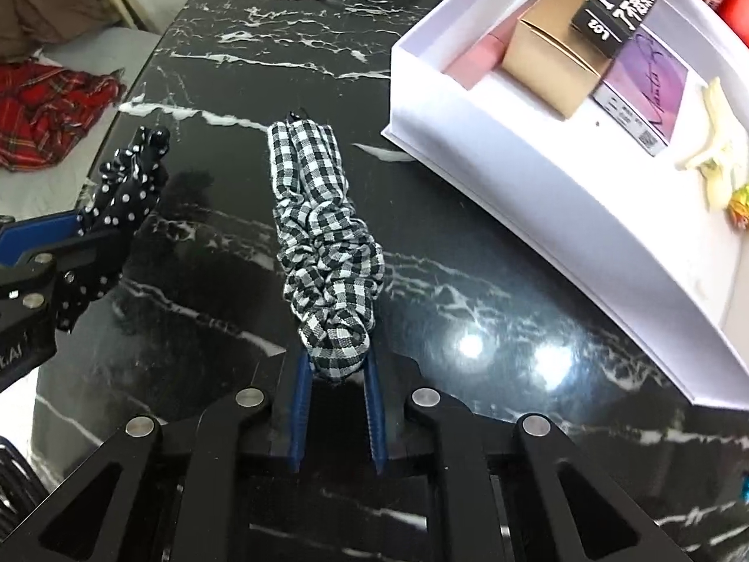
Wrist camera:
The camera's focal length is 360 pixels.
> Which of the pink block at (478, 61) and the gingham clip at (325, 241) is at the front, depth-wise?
The gingham clip
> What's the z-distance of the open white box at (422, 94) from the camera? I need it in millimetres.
114 mm
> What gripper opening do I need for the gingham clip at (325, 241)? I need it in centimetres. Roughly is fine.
3 cm
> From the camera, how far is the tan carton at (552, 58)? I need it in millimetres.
127 mm
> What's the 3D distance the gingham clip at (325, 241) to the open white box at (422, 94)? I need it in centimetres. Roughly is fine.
6 cm
